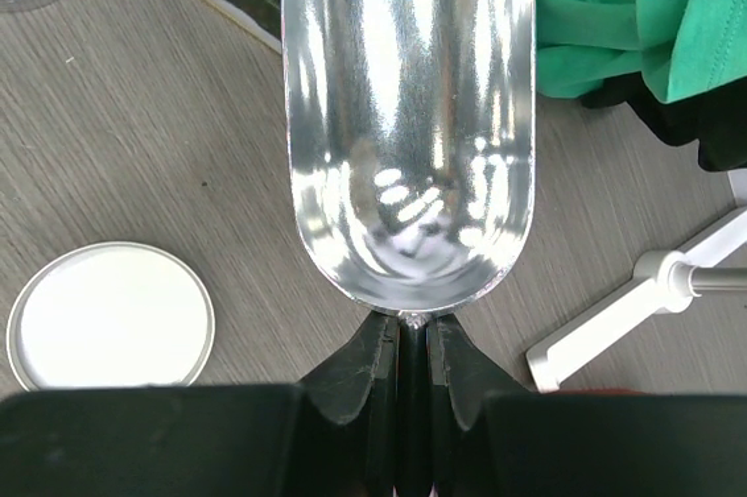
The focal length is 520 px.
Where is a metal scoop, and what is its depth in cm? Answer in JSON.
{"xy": [409, 30], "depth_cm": 11.2}
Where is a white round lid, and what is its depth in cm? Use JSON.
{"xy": [115, 314], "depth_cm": 24.8}
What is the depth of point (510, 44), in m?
0.11
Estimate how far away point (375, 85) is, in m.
0.12
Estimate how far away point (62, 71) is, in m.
0.24
